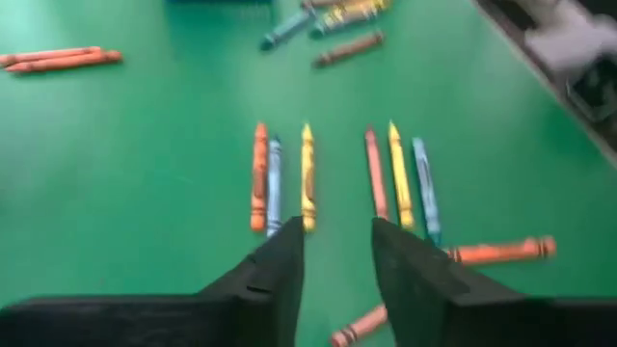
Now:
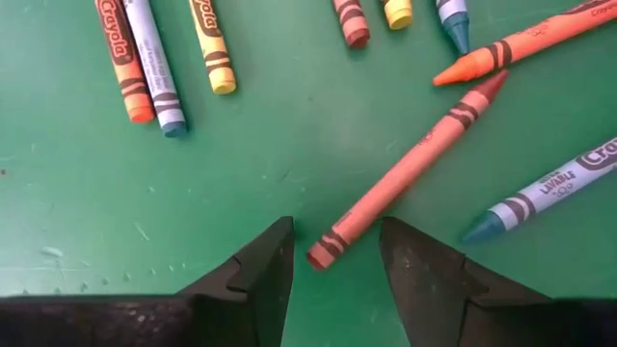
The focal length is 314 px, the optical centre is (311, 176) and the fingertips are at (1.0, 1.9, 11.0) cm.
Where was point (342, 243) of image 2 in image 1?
[355, 336]
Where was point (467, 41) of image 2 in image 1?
[439, 244]
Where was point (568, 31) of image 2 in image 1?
[487, 256]
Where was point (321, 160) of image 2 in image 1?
[350, 283]
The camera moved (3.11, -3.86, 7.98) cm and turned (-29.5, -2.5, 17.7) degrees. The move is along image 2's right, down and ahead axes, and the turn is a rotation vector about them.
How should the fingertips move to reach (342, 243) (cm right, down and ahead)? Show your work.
Same point in image 1: (355, 336)
Lens distortion: small
Corrected for the turn = (355, 336) rotated by (29.5, 2.5, -17.7) degrees = (383, 145)
Parallax in y = 145 - 243 = -98 px
Pixels from centre = 145 - 176 = -31 px
Depth = (focal length * move down - pixels from centre * move ahead) / parallax = (314 * (-3.86) - (-31) * 7.98) / (-98) = (-1212.04 - (-247.38)) / (-98) = -964.66 / (-98) = 9.8 cm
Right of the camera = (x - centre x) * depth / focal length = (342 - 311) * 9.8 / 314 = 1.0 cm
Down from the camera = (y - centre y) * depth / focal length = (243 - 176) * 9.8 / 314 = 2.1 cm
From the fingertips = (right, down, depth) - fingertips = (1.0, 2.1, 9.8) - (1.0, 1.9, 11.0) = (0.0, 0.2, -1.2) cm
Is that point where the fingertips would close? yes
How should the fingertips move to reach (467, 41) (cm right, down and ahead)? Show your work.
Same point in image 1: (439, 244)
Lens distortion: small
Corrected for the turn = (439, 244) rotated by (29.5, 2.5, -17.7) degrees = (453, 31)
Parallax in x = 453 - 467 = -14 px
Pixels from centre = 453 - 311 = 142 px
Depth = (focal length * move right - pixels from centre * move ahead) / parallax = (314 * 3.11 - 142 * 7.98) / (-14) = (976.54 - 1133.16) / (-14) = -156.62 / (-14) = 11.2 cm
Right of the camera = (x - centre x) * depth / focal length = (467 - 311) * 11.2 / 314 = 5.6 cm
Down from the camera = (y - centre y) * depth / focal length = (41 - 176) * 11.2 / 314 = -4.8 cm
From the fingertips = (right, down, depth) - fingertips = (5.6, -4.8, 11.2) - (1.0, 1.9, 11.0) = (4.6, -6.7, 0.2) cm
Is that point where the fingertips would close? no
